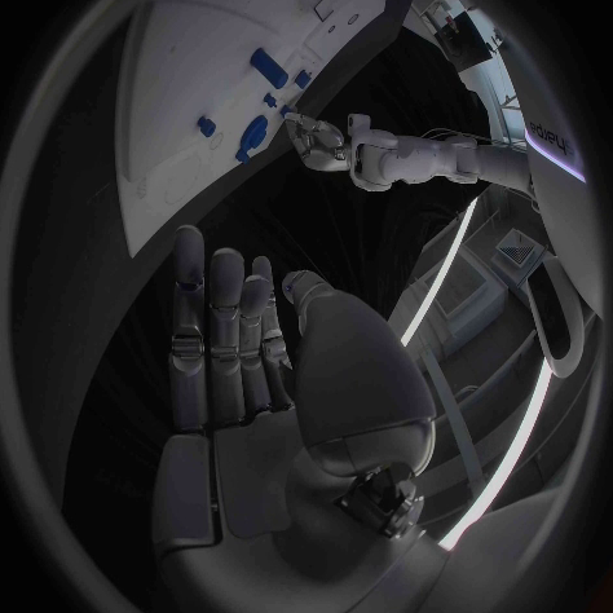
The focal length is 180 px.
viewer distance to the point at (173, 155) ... 11.0 cm.
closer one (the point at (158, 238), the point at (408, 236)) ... The point at (158, 238).
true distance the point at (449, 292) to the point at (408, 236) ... 155.7 cm.
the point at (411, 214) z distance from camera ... 107.1 cm.
